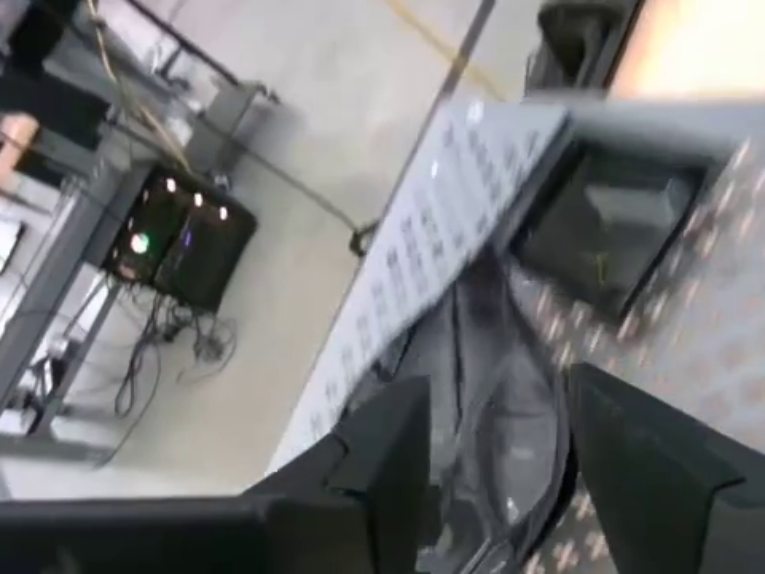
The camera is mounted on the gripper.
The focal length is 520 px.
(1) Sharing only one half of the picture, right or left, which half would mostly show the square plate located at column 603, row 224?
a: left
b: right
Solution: b
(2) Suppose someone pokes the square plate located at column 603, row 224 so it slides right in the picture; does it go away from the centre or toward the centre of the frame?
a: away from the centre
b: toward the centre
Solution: a
